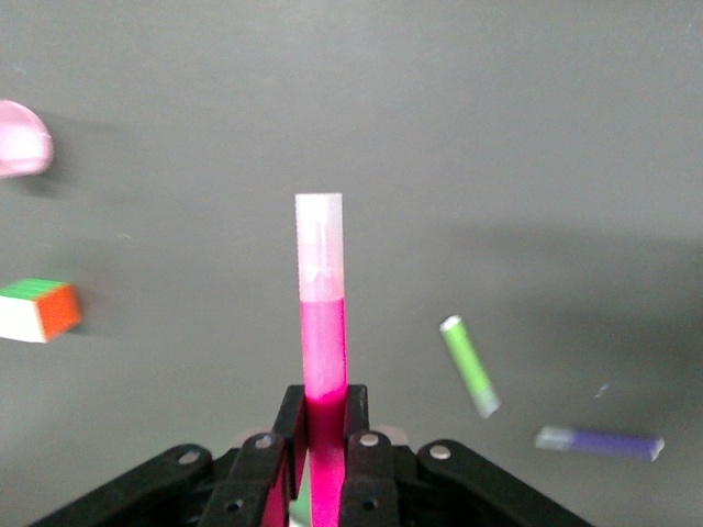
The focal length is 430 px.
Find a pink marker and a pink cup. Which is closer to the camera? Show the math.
Pink marker: at (322, 329), depth ≈ 13.8 cm
Pink cup: at (20, 137), depth ≈ 46.6 cm
Depths: 13.8 < 46.6
Closer: pink marker
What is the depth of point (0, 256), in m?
0.576
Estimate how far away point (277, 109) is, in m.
0.440
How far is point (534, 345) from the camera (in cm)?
48.0
